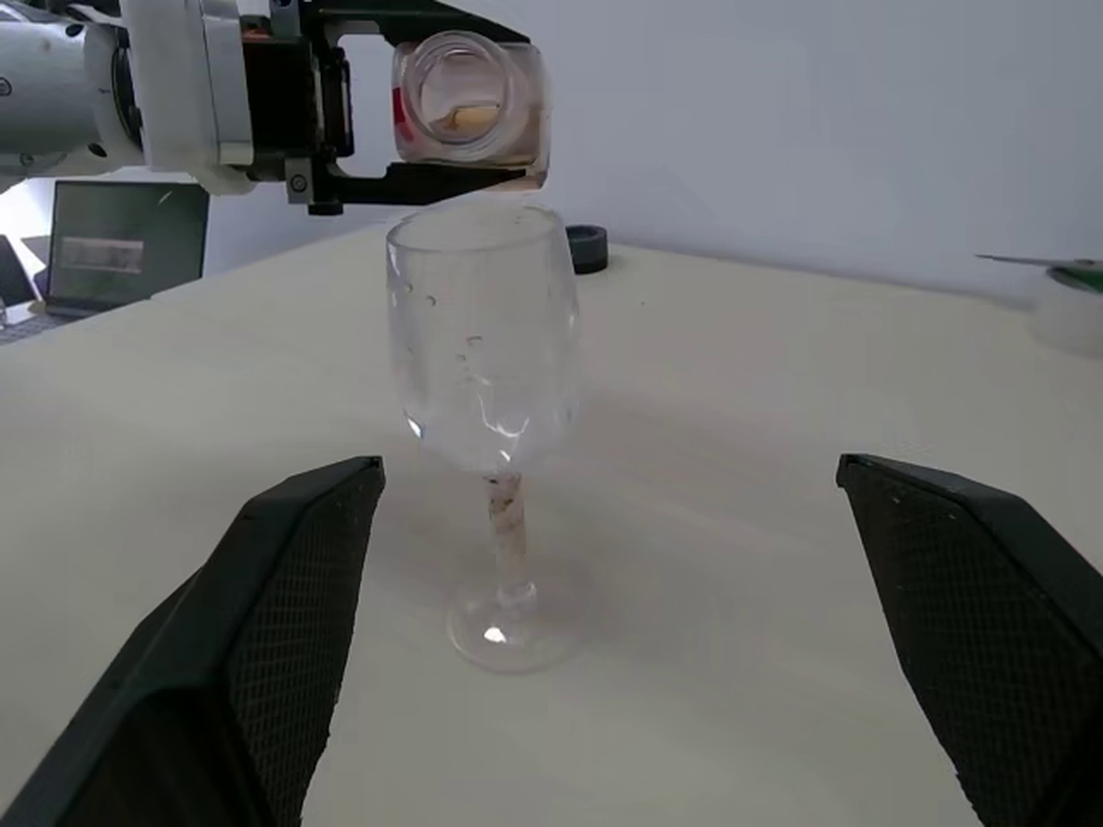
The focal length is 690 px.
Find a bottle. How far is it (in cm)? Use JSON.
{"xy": [473, 102], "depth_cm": 23.6}
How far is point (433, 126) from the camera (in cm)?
23.6
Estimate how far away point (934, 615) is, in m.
0.08
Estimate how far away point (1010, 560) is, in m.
0.07
